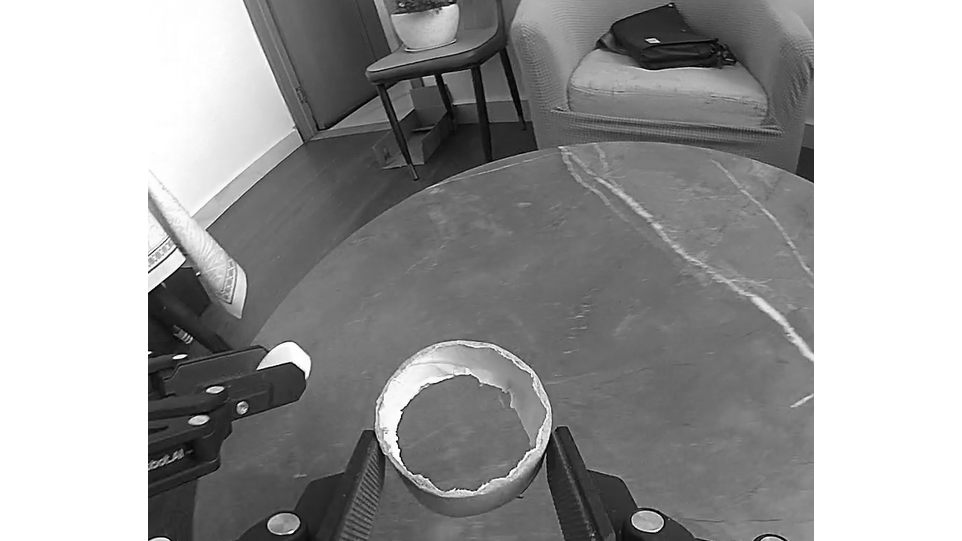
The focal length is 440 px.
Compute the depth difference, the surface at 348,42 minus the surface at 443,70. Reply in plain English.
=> About 3.7 feet further away.
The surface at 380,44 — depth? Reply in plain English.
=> The depth is 8.4 feet.
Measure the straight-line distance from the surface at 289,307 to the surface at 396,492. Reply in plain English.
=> About 0.6 feet apart.
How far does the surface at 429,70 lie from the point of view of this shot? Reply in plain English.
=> 4.0 feet, roughly.
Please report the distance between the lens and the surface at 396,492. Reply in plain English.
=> That's 0.6 feet.
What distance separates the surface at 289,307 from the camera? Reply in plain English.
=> Its depth is about 0.9 feet.
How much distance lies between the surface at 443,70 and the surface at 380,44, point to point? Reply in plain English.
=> I get 5.6 feet.
